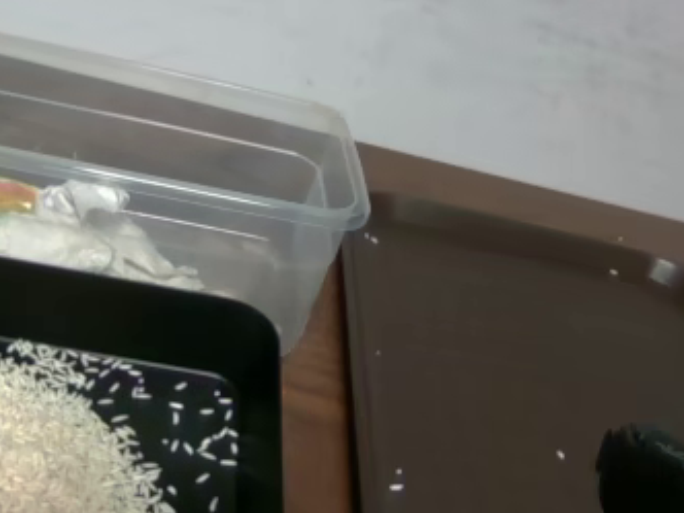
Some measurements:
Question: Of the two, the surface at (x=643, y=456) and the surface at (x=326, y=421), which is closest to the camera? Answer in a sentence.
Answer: Out of the surface at (x=643, y=456) and the surface at (x=326, y=421), closest to the camera is the surface at (x=643, y=456).

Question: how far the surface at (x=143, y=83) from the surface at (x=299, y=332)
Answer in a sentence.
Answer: The vector from the surface at (x=143, y=83) to the surface at (x=299, y=332) has a length of 175 millimetres.

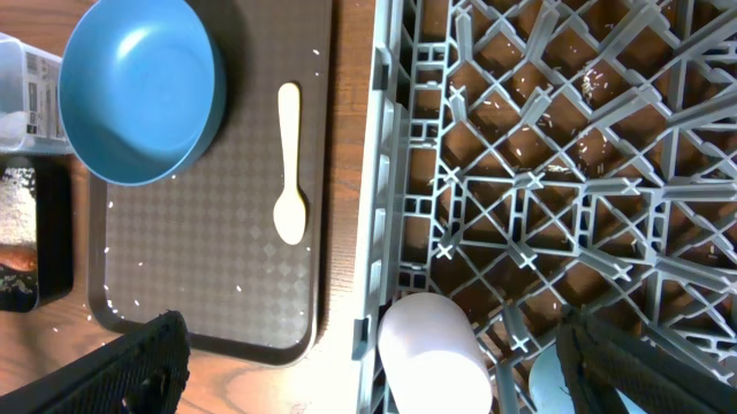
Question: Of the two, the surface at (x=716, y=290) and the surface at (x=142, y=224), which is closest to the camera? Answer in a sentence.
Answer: Out of the surface at (x=716, y=290) and the surface at (x=142, y=224), closest to the camera is the surface at (x=716, y=290).

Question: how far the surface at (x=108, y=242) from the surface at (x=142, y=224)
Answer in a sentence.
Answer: The vector from the surface at (x=108, y=242) to the surface at (x=142, y=224) has a length of 57 millimetres.

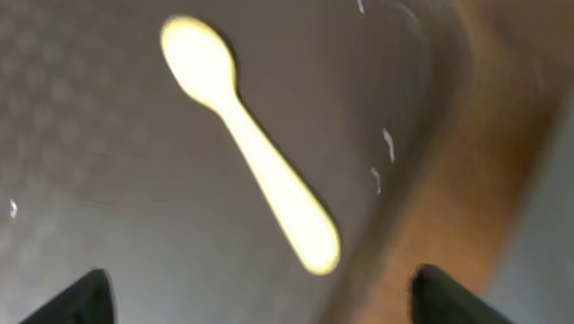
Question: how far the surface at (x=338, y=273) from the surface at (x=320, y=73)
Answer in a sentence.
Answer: The vector from the surface at (x=338, y=273) to the surface at (x=320, y=73) has a length of 114 millimetres.

